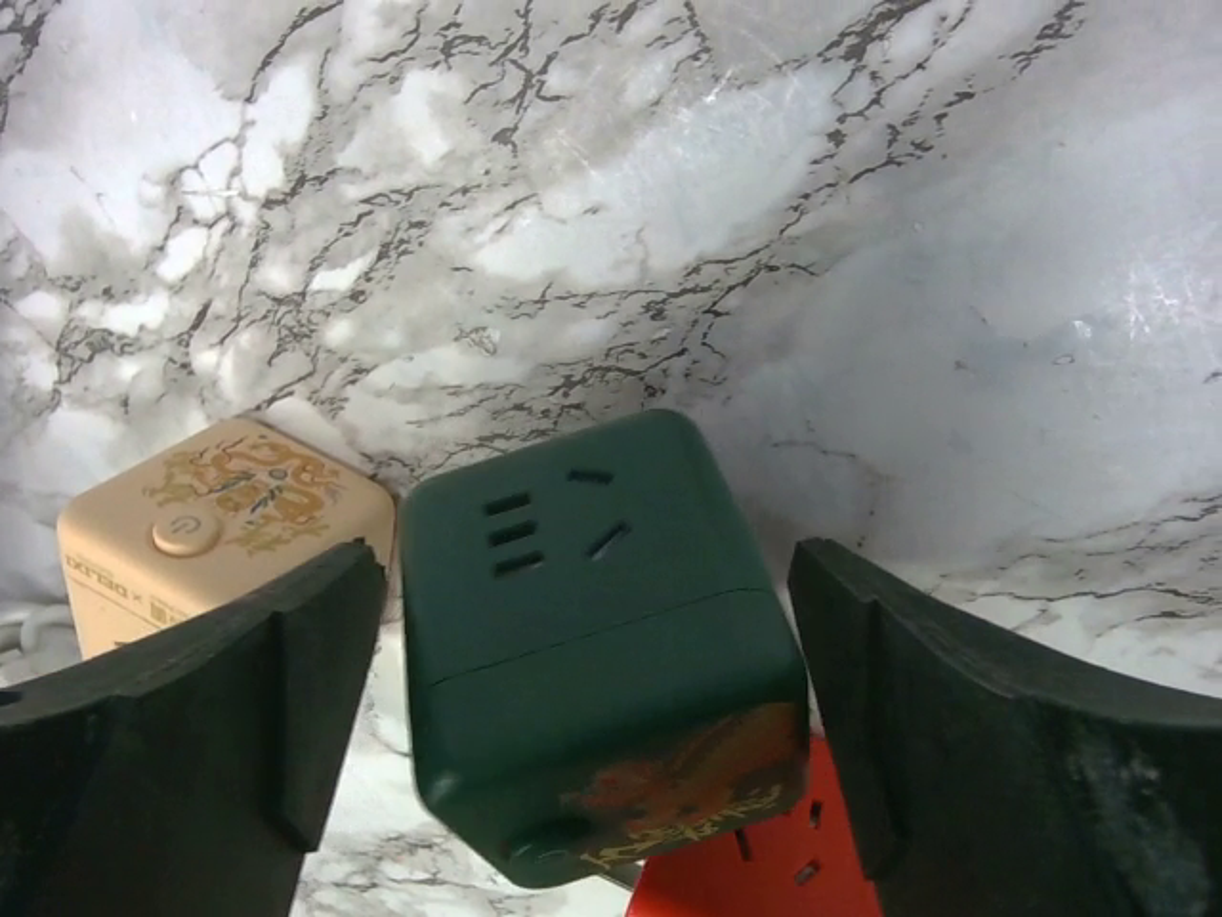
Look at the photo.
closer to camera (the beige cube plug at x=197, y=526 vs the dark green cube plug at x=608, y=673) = dark green cube plug
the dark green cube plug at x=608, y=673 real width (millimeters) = 55
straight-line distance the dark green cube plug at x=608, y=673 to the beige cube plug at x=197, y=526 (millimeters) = 111
